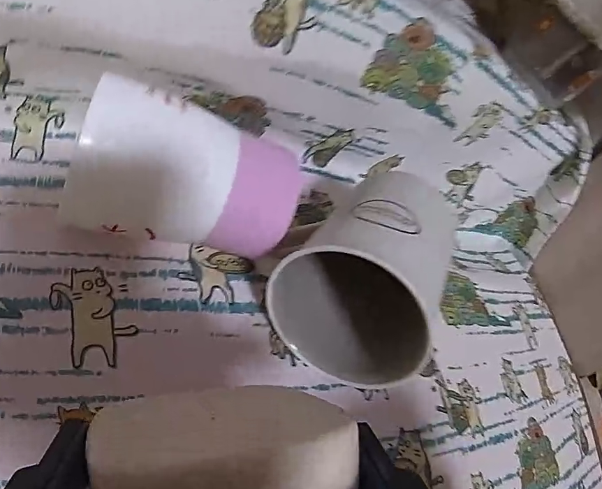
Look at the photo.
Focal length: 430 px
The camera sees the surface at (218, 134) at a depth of 19 cm.
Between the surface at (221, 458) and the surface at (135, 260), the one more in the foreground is the surface at (221, 458).
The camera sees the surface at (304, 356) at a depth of 22 cm.
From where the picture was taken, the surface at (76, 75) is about 20 cm away.
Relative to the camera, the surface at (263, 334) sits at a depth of 22 cm.
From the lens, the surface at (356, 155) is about 33 cm away.
